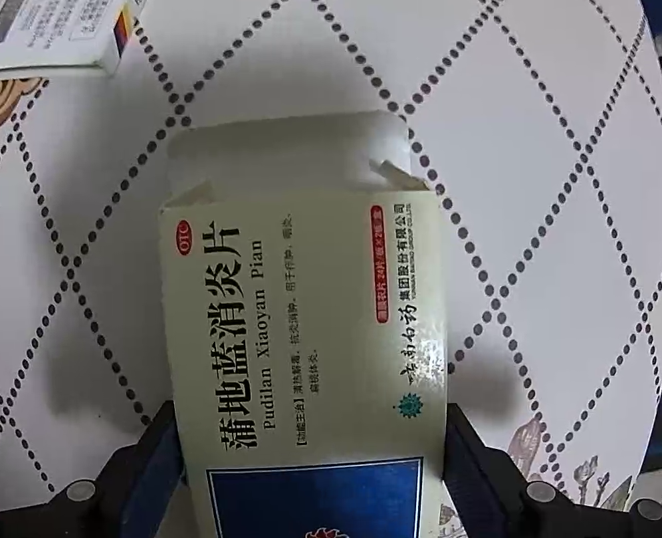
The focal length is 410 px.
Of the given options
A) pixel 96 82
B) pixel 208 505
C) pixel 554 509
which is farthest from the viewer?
pixel 96 82

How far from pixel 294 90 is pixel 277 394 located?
0.087 m

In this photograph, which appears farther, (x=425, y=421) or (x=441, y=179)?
(x=441, y=179)

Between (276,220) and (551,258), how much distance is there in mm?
90

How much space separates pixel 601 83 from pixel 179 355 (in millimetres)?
173

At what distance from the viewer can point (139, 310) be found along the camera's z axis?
113mm

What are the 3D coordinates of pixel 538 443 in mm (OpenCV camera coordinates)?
(73, 58, 119)

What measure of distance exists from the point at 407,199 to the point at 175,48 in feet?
0.296

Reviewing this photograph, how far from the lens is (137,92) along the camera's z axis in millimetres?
112

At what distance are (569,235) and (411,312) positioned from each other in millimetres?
72

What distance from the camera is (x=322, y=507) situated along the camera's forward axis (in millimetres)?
92

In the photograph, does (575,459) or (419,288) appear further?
(575,459)

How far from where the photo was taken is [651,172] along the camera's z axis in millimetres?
123

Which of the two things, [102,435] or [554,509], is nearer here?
[554,509]

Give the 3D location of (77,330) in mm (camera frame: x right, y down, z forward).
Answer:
(-80, 18, 111)

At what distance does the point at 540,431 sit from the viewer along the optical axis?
0.391 ft

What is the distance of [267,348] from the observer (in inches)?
3.55

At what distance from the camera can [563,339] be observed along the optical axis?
12.0cm

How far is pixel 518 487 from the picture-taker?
7.2 centimetres

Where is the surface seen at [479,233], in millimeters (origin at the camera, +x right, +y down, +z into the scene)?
(46, -11, 120)

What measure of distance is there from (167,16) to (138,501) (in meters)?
0.143

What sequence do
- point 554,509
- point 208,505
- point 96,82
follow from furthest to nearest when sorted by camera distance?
1. point 96,82
2. point 208,505
3. point 554,509

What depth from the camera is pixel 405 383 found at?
0.305 feet
